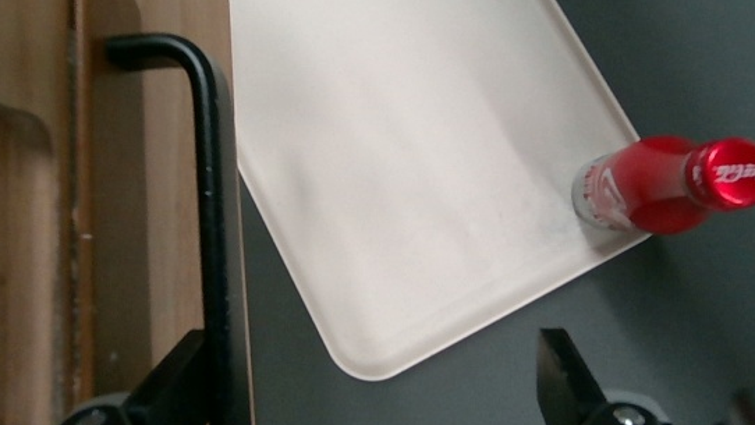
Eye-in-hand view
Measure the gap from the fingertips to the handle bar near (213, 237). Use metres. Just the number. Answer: 0.054
